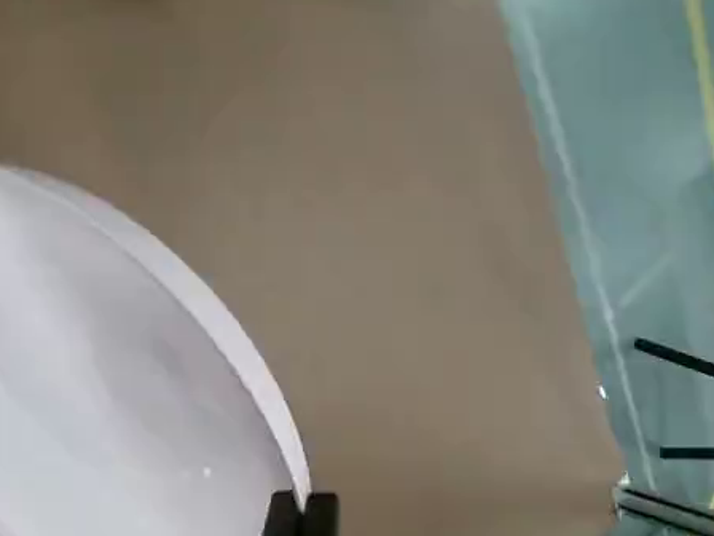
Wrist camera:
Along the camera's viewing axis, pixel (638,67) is 2.388 m out.
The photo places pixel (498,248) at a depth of 0.804 m.
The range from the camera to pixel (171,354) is 0.157 m.
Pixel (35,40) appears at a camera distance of 0.479 m.
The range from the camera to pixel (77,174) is 0.498 m.
